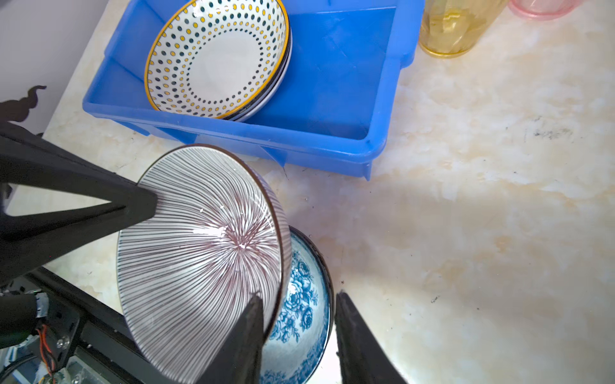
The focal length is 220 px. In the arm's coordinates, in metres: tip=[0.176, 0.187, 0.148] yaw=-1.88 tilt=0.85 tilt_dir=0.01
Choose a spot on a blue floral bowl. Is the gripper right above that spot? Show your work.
Blue floral bowl: at (301, 299)
Going straight down, the gripper lands at: (329, 286)
Error right in the picture ≈ -0.032 m
Error up in the picture ≈ -0.014 m
Picture right, in the arm's axes = (cos(yaw), sin(yaw)) = (cos(-1.88), sin(-1.88)) = (-0.304, -0.953)
Picture up, in the arm's axes = (-sin(yaw), cos(yaw)) = (0.953, -0.304)
Move = error right · picture right + error up · picture up = -0.032 · (-0.304, -0.953) + (-0.014) · (0.953, -0.304) = (-0.004, 0.035) m
Goal = tip + move = (0.176, 0.187) + (-0.004, 0.035) = (0.172, 0.222) m
Length of the move = √((-0.004)² + 0.035²) = 0.035 m
Lined up (within 0.02 m)? 0.035 ≥ 0.02, so no
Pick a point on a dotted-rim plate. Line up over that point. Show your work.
Dotted-rim plate: at (219, 56)
Going straight down, the gripper lands at: (329, 286)
Error right in the picture ≈ -0.147 m
Error up in the picture ≈ 0.276 m
Picture right, in the arm's axes = (cos(yaw), sin(yaw)) = (cos(-1.88), sin(-1.88)) = (-0.304, -0.953)
Picture up, in the arm's axes = (-sin(yaw), cos(yaw)) = (0.953, -0.304)
Move = error right · picture right + error up · picture up = -0.147 · (-0.304, -0.953) + 0.276 · (0.953, -0.304) = (0.308, 0.056) m
Goal = tip + move = (0.176, 0.187) + (0.308, 0.056) = (0.484, 0.243) m
Length of the move = √(0.308² + 0.056²) = 0.313 m
Already lined up (within 0.02 m)? 0.313 ≥ 0.02, so no
